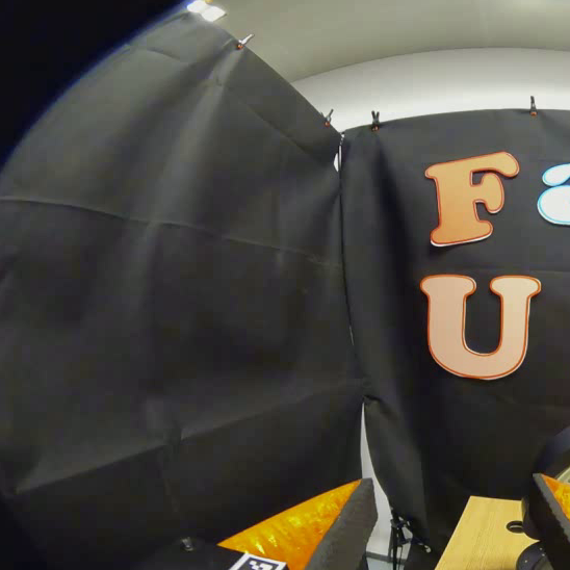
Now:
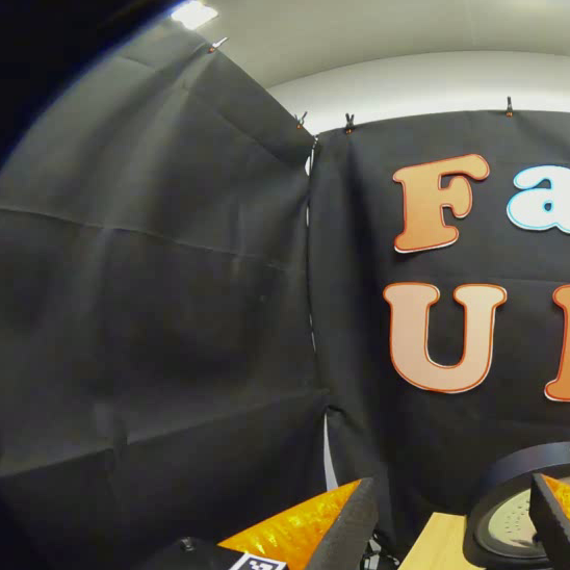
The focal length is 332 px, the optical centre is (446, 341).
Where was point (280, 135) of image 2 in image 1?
[309, 132]
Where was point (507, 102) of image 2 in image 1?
[530, 101]
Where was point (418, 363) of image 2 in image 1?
[456, 352]
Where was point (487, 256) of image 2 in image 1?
[519, 249]
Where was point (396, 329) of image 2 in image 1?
[434, 319]
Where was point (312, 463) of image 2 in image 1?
[350, 452]
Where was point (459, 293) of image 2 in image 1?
[495, 285]
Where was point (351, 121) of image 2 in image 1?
[377, 118]
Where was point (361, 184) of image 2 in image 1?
[391, 180]
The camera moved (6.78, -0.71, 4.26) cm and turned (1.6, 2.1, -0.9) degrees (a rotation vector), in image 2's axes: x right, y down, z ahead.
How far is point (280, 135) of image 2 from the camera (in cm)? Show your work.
Same point in image 1: (309, 132)
Lens distortion: too large to triangulate
Depth by eye ≈ 73.4 cm
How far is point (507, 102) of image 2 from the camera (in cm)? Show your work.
Same point in image 1: (530, 101)
Lens distortion: too large to triangulate
Depth by eye ≈ 82.6 cm
